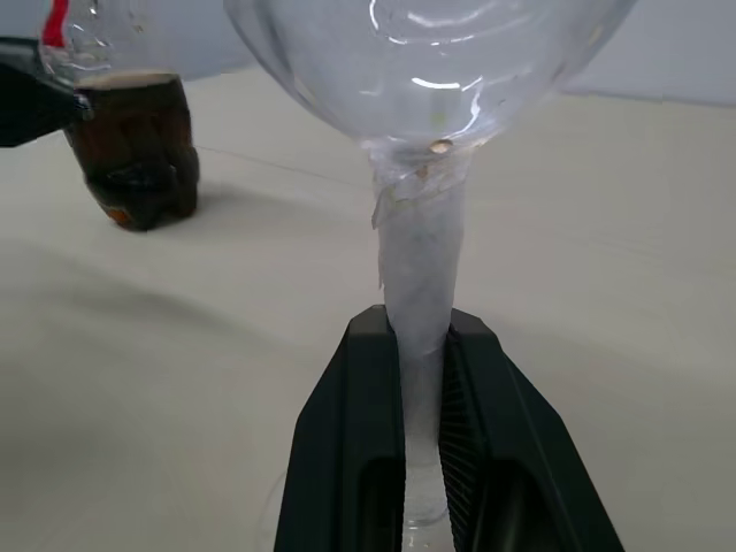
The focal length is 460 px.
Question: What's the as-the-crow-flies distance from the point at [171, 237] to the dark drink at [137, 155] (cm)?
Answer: about 5.4 centimeters

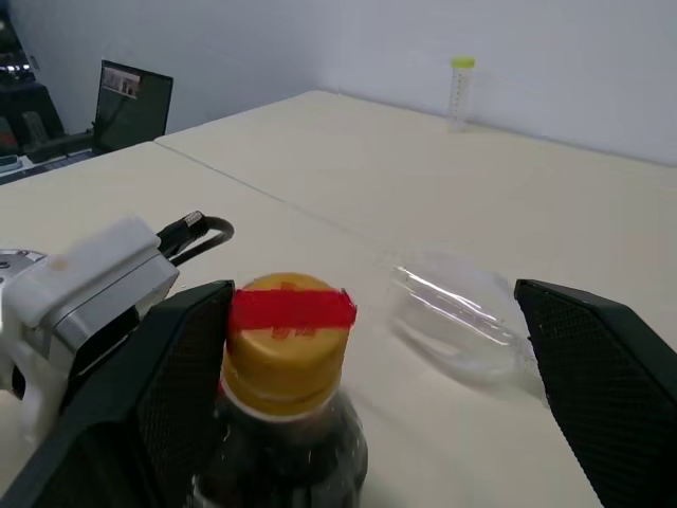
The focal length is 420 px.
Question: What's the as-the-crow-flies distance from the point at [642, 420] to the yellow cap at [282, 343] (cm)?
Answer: about 6.4 centimeters

